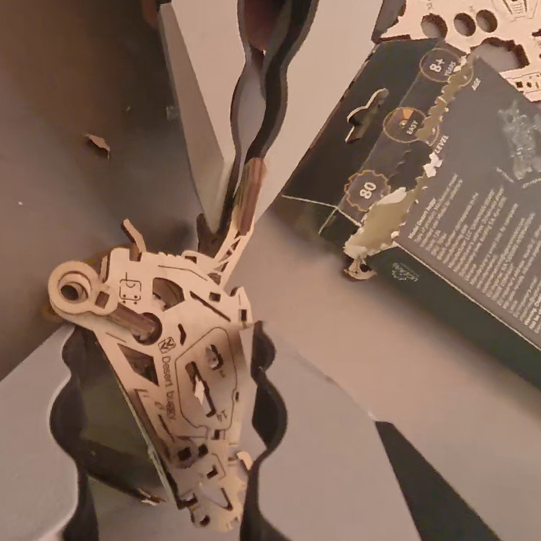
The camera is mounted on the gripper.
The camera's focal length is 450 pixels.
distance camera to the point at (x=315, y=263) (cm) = 21.6
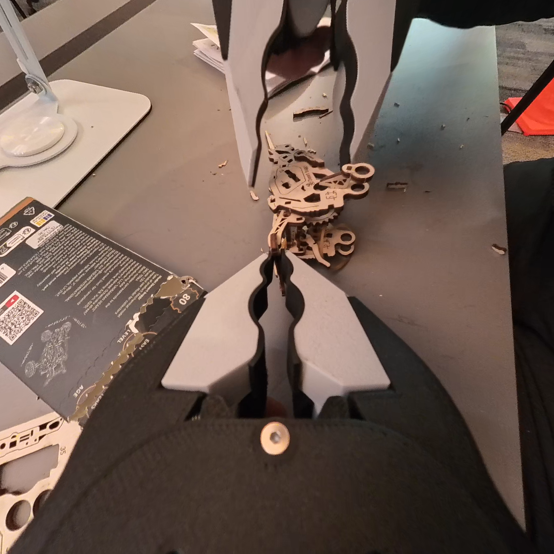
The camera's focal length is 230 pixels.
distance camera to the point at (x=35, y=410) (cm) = 14.7
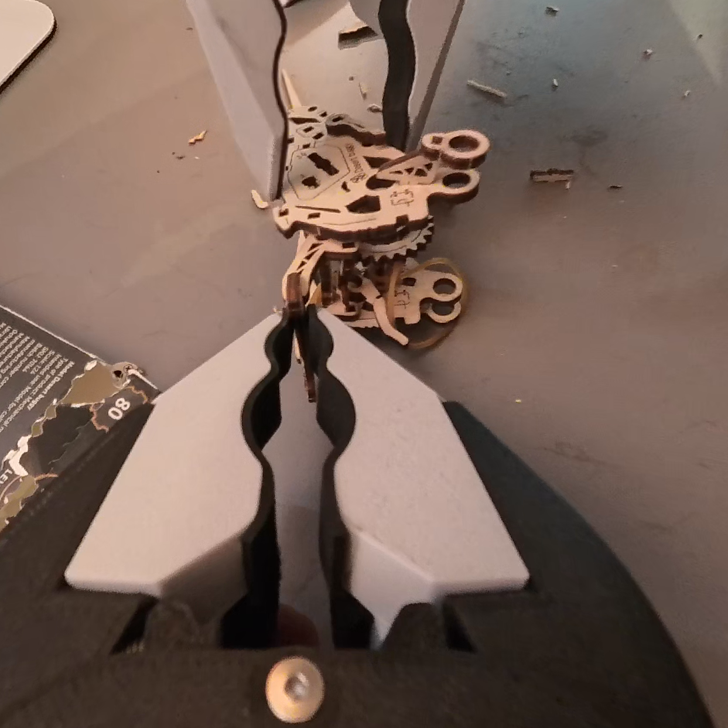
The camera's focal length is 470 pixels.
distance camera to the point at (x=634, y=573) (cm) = 16.1
